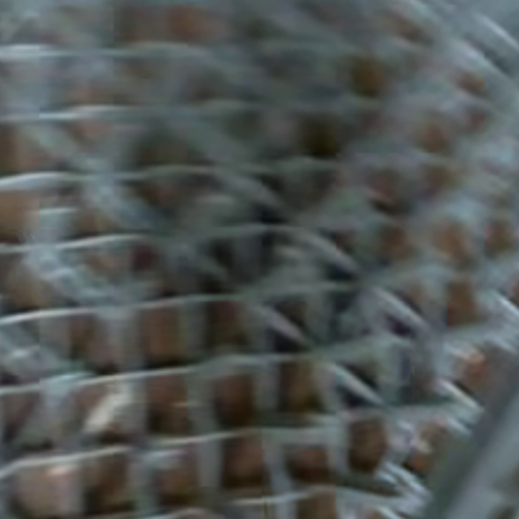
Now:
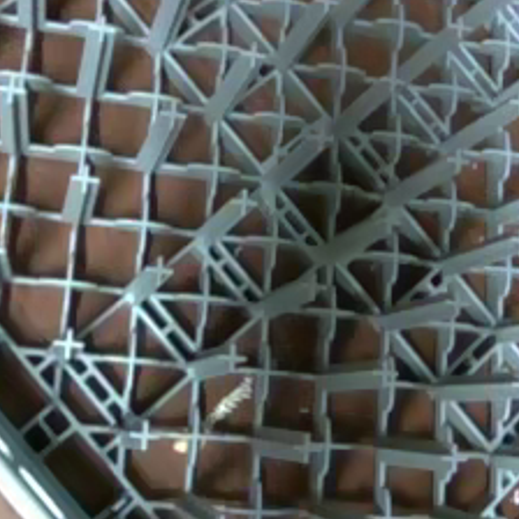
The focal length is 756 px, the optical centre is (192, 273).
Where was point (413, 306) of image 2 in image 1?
[277, 275]
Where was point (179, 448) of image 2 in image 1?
[58, 471]
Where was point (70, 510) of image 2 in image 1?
out of view
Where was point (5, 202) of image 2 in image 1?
out of view
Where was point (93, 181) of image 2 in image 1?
out of view
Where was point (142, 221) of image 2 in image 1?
out of view
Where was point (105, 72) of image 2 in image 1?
out of view
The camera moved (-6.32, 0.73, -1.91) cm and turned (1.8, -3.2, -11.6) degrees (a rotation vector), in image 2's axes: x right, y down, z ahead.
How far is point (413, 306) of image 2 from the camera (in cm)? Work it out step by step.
In image 1: (277, 275)
Lens distortion: small
Without the rotation = (277, 275) rotated by (-1.8, 3.2, 11.6) degrees = (315, 320)
Shift in x = 315 - 413 = -98 px
Pixels from centre = 315 - 192 = 123 px
Depth = (focal length × move right - pixels from centre × move ahead) / shift = (756 × (-6.32) - 123 × (-1.91)) / (-98) = (-4777.92 - (-234.93)) / (-98) = -4542.99 / (-98) = 46.4 cm
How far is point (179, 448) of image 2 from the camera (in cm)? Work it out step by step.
In image 1: (58, 471)
Lens distortion: small
Without the rotation = (58, 471) rotated by (-1.8, 3.2, 11.6) degrees = (61, 468)
Shift in x = 61 - 179 = -118 px
Pixels from centre = 61 - 192 = -131 px
Depth = (focal length × move right - pixels from centre × move ahead) / shift = (756 × (-6.32) - (-131) × (-1.91)) / (-118) = (-4777.92 - 250.21) / (-118) = -5028.13 / (-118) = 42.6 cm
